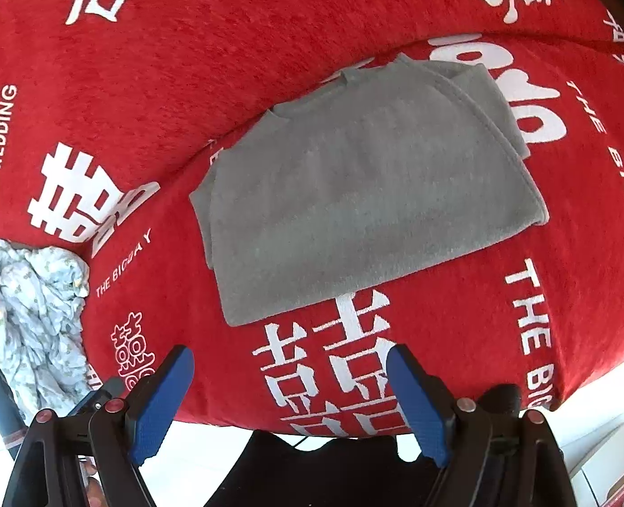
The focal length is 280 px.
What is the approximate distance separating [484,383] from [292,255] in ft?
0.910

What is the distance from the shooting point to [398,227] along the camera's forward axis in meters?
0.288

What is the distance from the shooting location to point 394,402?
0.291 m

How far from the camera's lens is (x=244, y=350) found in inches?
14.72

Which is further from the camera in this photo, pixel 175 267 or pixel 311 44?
pixel 175 267

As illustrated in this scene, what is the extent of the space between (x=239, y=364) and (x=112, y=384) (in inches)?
8.76

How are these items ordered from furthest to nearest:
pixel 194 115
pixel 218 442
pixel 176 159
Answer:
pixel 218 442 > pixel 176 159 > pixel 194 115

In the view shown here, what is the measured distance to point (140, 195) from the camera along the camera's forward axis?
1.820 feet

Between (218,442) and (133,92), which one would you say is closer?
(133,92)

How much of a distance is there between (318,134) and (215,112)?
0.535 ft

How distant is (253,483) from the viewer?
0.273m

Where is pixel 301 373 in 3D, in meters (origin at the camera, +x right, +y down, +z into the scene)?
(-0.012, 0.155, 0.334)

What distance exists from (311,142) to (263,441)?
46.1cm

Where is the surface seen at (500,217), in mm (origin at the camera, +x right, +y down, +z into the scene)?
(198, -41, 240)

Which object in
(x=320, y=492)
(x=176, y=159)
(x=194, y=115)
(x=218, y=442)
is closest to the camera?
(x=320, y=492)

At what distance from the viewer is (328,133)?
331mm

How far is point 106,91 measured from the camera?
26.8cm

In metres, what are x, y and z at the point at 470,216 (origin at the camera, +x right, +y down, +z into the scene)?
(0.166, -0.041, 0.255)

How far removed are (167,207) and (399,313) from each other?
0.454m

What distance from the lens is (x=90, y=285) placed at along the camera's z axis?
0.613 metres

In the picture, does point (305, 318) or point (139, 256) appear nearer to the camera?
point (305, 318)

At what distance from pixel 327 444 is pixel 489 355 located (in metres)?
0.267

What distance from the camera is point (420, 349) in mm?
276
